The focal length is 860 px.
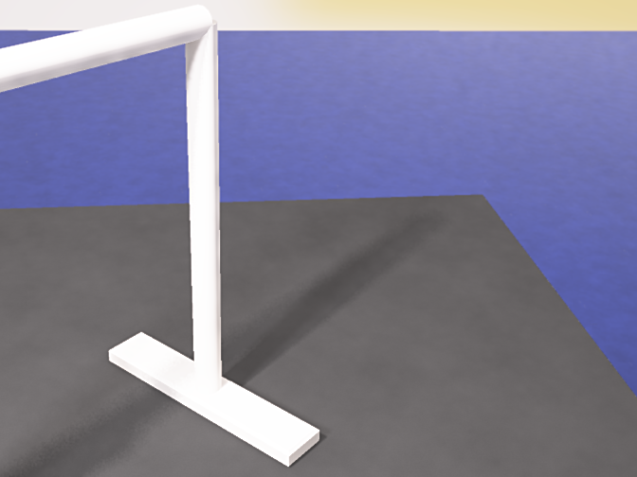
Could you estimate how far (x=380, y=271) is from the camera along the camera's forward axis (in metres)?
0.722

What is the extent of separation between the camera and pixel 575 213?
283.4 cm

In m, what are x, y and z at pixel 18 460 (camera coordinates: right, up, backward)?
(-0.178, -0.132, -0.507)

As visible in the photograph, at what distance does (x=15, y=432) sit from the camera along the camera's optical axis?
527mm

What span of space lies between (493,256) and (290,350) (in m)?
0.231

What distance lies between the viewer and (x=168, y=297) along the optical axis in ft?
2.201

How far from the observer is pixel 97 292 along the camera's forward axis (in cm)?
67.2

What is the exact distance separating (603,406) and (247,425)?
0.240 m

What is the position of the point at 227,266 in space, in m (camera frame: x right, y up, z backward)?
(-0.076, -0.023, -0.718)

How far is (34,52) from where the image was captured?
0.364m

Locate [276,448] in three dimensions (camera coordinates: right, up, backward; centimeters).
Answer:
(-2.5, -12.5, -51.1)

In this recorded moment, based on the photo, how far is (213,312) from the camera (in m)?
0.522

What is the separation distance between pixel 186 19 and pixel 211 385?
9.30 inches

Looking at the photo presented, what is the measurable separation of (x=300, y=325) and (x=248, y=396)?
10.7 cm

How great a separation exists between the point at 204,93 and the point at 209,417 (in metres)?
0.210

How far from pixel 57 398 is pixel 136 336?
71 millimetres

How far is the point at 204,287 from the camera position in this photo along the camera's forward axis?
1.679ft

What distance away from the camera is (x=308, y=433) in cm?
52.1
